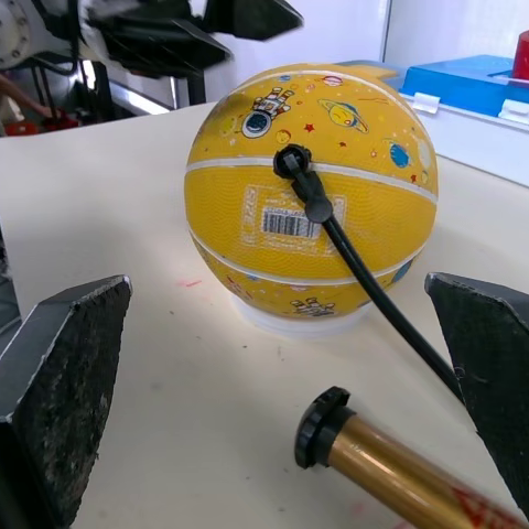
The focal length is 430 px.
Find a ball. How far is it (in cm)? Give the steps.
Position in the image: (277, 259)
Edges: (185, 191), (436, 191)
Size in the image = 436 - 185 = 251 px
Physical size ≈ 14.9 cm
Distance from the camera = focal length * physical size / size in the image = 430 * 14.9 / 251 = 25.5 cm
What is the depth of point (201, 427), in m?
0.244
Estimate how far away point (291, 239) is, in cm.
23.2
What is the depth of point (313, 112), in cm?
23.0
